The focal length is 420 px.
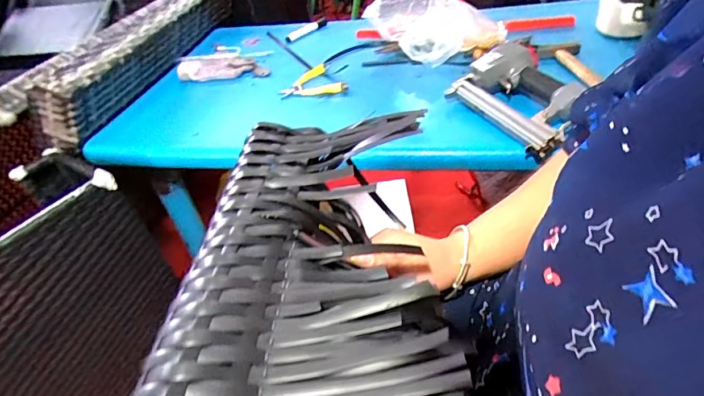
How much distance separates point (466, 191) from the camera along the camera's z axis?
1269mm

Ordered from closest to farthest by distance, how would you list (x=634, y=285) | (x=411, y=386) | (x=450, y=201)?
(x=634, y=285) < (x=411, y=386) < (x=450, y=201)

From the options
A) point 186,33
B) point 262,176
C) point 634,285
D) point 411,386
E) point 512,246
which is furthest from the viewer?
point 186,33

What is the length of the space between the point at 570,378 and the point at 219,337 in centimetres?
17.7

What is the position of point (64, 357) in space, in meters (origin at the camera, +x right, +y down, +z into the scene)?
(-0.510, 0.283, 0.752)

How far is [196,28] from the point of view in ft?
3.63

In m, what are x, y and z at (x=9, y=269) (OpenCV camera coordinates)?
(-0.508, 0.106, 0.631)

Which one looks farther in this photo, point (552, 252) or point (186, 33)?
point (186, 33)

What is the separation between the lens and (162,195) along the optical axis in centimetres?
91.8

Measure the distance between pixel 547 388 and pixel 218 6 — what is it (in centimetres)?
127.4

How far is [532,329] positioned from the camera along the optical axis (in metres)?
0.22

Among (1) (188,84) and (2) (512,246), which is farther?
(1) (188,84)

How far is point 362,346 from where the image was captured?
0.775 ft

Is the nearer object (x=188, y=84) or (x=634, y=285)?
(x=634, y=285)

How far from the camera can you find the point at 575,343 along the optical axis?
0.630 ft

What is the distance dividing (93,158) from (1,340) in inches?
12.74

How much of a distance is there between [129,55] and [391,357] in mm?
862

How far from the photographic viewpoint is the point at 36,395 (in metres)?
0.73

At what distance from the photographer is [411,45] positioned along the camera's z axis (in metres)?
0.87

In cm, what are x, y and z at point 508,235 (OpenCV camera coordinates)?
(14.8, 3.6, 39.3)

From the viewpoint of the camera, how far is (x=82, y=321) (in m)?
0.76

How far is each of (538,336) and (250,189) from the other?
21.9 cm

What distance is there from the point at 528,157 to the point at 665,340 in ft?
1.57
